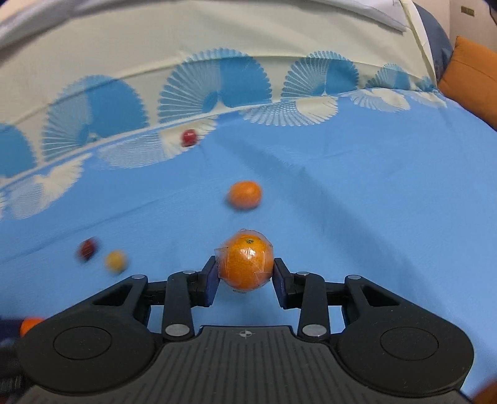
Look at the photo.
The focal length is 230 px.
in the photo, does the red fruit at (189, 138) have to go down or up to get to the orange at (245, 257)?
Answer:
Down.
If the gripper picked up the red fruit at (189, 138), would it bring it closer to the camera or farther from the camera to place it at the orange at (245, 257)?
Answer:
Closer.
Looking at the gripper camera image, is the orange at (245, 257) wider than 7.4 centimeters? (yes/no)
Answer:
No.
